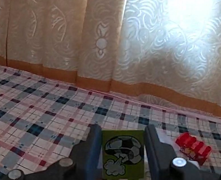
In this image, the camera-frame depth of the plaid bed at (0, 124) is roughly 23.6 cm.
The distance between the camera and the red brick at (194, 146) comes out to 24.9 cm.
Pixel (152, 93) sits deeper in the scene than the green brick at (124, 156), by 31.6 cm.
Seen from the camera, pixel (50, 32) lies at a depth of 37.5 cm.
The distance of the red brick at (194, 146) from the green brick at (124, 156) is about 19.3 cm.
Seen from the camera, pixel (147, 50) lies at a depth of 37.0 cm.
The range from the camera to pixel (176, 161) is 7.3 cm.
